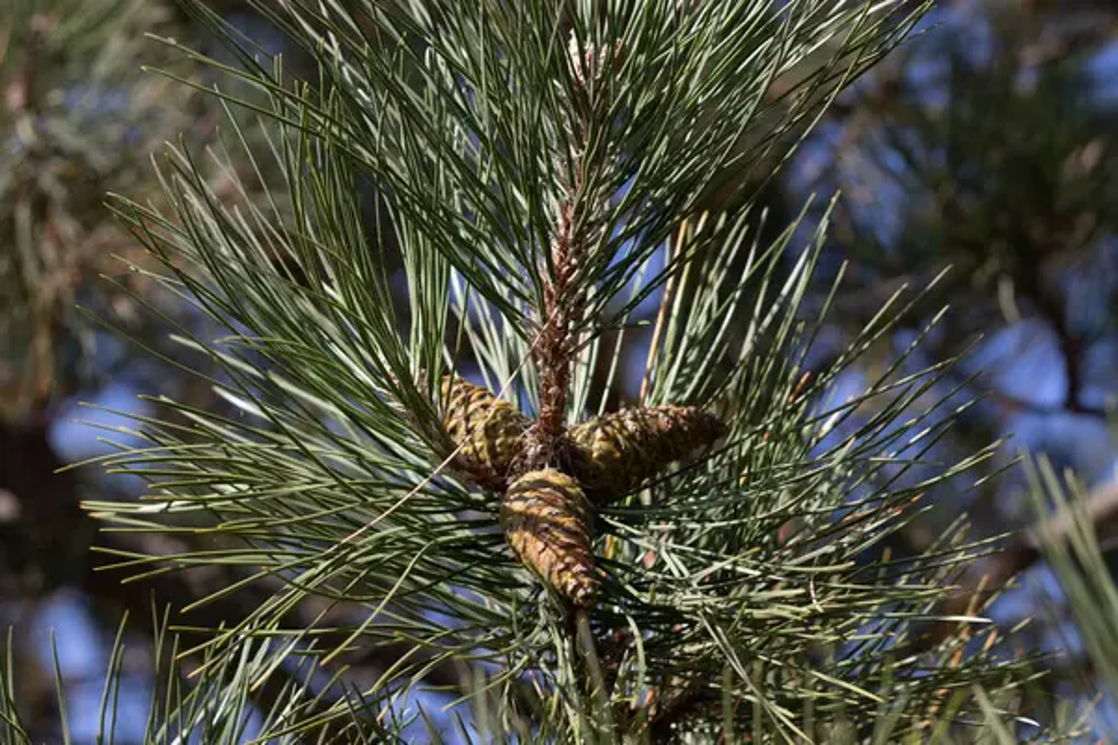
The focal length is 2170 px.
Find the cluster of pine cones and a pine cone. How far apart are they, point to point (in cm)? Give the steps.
Cluster of pine cones: pixel (572, 481), depth ≈ 81.6 cm
Pine cone: pixel (638, 446), depth ≈ 83.9 cm
Offset across the image ≈ 2.8 cm
Depth offset = 83.9 - 81.6 = 2.3 cm
Total distance = √(offset across the image² + depth offset²) = √(2.8² + 2.3²) = 3.6 cm
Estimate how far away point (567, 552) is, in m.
0.78
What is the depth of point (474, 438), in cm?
83.5
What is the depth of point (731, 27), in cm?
83.0
